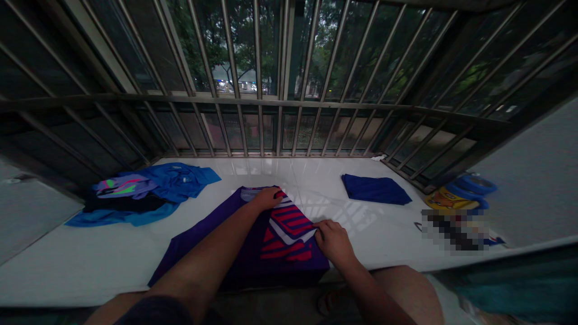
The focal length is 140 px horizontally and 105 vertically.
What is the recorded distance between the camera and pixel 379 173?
0.905 meters

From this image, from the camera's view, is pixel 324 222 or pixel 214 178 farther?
pixel 214 178

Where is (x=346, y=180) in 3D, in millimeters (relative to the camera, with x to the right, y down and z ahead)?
(317, 150, 719)

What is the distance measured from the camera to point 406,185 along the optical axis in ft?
2.511

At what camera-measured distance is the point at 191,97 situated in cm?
62.7

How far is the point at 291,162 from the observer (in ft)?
3.238

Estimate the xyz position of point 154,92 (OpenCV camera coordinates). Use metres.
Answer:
(-0.578, -0.381, 0.618)

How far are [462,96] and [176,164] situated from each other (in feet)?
4.320

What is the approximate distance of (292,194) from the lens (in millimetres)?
1215

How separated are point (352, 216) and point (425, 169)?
0.974 metres

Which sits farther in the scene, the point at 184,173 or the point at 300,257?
the point at 184,173

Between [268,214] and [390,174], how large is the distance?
2.615ft

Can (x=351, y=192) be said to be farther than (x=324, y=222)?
Yes

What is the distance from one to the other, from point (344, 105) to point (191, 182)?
88.3cm

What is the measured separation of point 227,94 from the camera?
2.138 feet

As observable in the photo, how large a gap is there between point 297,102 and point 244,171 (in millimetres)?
688

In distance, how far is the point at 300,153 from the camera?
95.1 centimetres

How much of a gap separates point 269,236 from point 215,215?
219mm

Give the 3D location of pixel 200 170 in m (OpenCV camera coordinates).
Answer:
(-0.428, 0.086, 0.710)

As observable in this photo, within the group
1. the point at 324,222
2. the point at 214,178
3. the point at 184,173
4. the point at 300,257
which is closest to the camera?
the point at 300,257

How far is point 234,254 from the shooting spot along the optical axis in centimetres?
32.2

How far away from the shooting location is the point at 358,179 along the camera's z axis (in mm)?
719

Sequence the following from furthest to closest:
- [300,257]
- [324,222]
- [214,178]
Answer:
[214,178]
[324,222]
[300,257]
